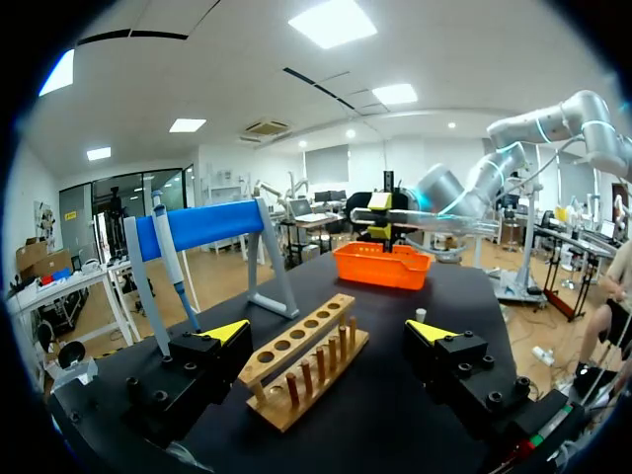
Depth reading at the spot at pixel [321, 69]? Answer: Its depth is about 1.85 m.
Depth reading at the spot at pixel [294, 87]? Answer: Its depth is about 2.26 m.
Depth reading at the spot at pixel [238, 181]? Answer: Its depth is about 4.69 m.
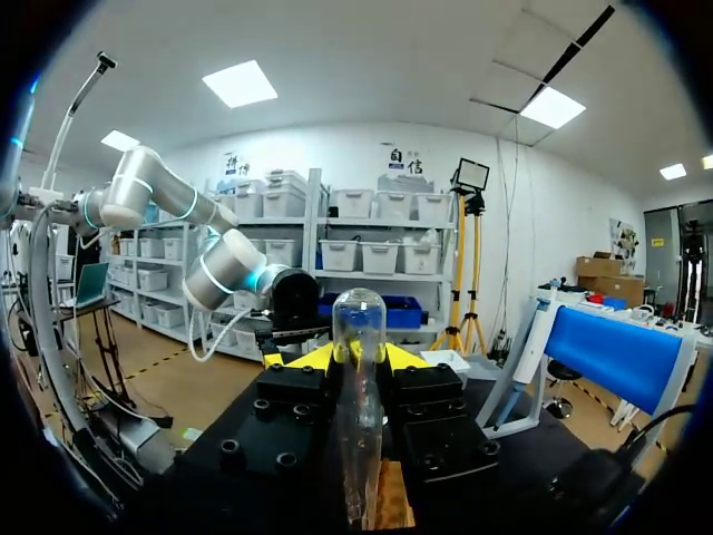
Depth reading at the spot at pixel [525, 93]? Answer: Its depth is about 1.33 m.
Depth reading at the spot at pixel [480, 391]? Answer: Its depth is about 0.46 m.
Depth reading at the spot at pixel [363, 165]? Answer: Its depth is about 2.36 m.
